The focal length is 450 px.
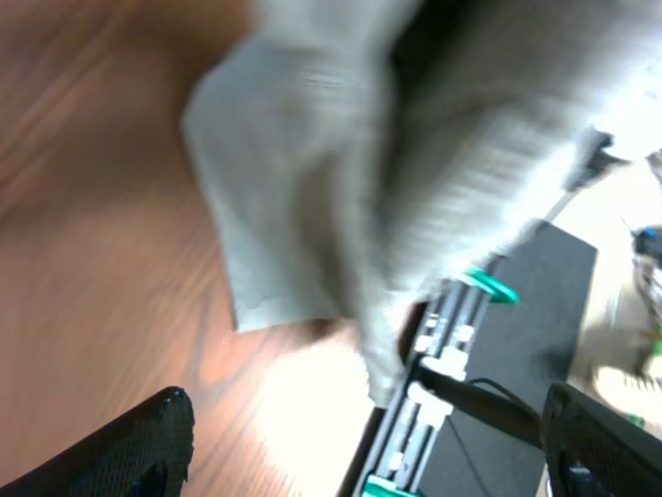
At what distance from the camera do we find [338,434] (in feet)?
1.466

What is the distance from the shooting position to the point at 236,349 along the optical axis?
1.433 feet

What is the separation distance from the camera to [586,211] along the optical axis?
58.82 inches

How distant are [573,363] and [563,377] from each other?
0.184 feet

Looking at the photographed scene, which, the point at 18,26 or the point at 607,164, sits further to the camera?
the point at 18,26

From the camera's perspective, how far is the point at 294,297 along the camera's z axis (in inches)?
17.78

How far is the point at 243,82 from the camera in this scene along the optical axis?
0.460 m

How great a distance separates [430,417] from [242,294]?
0.224 m

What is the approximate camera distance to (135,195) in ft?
1.423

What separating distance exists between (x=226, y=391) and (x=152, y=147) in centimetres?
24.5

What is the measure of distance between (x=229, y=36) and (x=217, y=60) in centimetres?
2.9

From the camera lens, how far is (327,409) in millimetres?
447

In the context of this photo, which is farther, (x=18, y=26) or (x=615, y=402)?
(x=615, y=402)

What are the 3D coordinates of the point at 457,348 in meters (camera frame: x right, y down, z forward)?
(0.131, 0.104, 0.457)

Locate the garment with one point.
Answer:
(355, 181)

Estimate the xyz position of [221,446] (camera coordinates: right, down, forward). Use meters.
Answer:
(-0.102, 0.186, 0.425)

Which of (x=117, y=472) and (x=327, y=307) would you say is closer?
(x=117, y=472)

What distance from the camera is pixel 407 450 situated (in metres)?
0.439
